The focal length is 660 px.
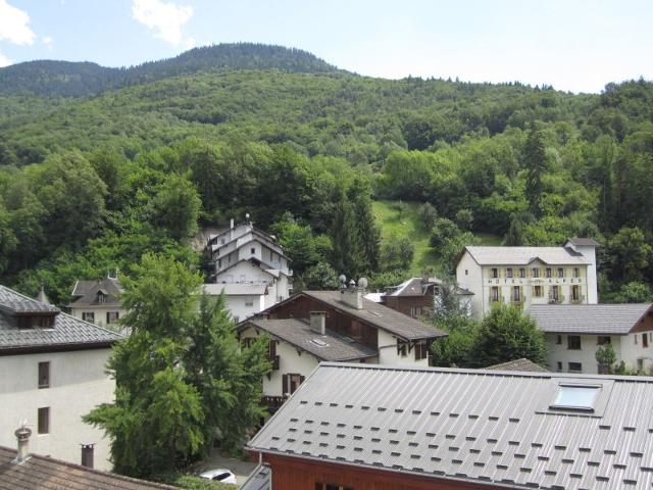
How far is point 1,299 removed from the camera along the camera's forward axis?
1018 inches

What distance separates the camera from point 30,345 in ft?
80.6

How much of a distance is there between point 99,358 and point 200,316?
5.36 meters

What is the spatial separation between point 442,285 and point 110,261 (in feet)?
124

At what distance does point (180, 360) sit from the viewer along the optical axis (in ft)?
83.3

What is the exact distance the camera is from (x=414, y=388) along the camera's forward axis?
561 inches

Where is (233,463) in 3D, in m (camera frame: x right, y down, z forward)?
(-4.00, 9.37, 28.09)

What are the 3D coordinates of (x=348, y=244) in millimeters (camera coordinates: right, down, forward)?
(2510, -58, 75062)

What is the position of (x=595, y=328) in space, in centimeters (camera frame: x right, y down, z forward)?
(1758, 544, 4291)

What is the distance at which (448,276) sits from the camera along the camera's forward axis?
2393 inches

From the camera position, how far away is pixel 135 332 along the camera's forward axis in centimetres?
2534

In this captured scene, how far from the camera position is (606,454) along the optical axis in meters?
11.0

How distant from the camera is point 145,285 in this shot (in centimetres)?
2483

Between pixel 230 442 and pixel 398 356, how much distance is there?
41.8 feet

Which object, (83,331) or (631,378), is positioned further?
(83,331)

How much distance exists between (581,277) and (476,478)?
60609 millimetres

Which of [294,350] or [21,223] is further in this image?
[21,223]

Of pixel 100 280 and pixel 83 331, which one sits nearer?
pixel 83 331

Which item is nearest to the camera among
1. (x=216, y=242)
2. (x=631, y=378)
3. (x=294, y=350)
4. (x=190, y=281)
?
(x=631, y=378)

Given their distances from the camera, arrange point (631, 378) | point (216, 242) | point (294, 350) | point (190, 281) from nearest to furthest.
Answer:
point (631, 378) → point (190, 281) → point (294, 350) → point (216, 242)

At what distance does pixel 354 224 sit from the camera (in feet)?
253

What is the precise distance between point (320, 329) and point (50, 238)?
53.9 meters

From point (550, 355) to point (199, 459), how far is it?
2765 cm
